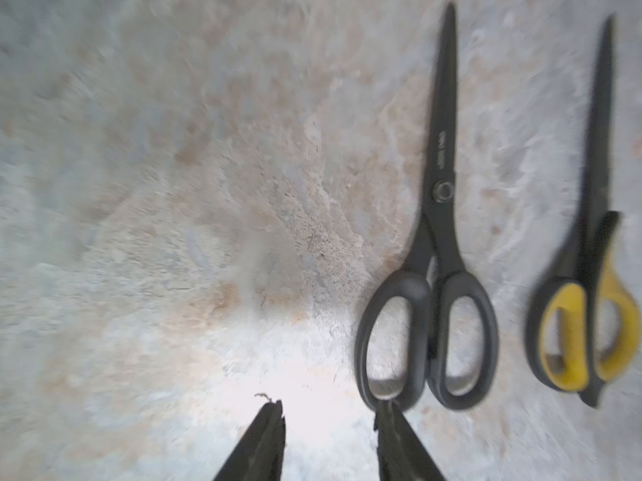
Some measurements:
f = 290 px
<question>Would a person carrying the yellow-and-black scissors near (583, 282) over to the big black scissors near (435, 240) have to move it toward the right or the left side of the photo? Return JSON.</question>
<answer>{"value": "left"}</answer>
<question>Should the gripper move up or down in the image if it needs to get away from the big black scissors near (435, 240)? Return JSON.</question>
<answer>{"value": "down"}</answer>
